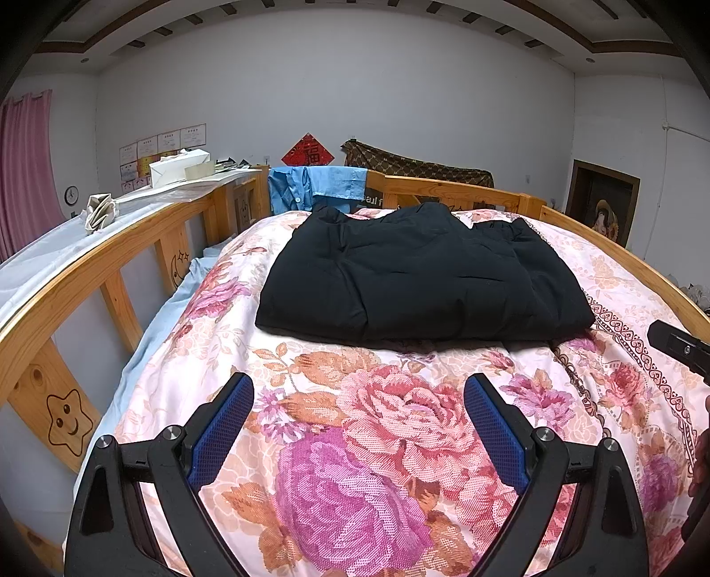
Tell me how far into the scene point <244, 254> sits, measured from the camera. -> 50.4cm
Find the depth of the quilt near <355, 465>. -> 18.4cm
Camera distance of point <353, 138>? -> 206.3cm
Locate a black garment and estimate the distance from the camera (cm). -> <417, 275>, 33.7cm
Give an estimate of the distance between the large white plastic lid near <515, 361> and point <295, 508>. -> not in frame
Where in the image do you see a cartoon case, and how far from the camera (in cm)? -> cartoon case not visible
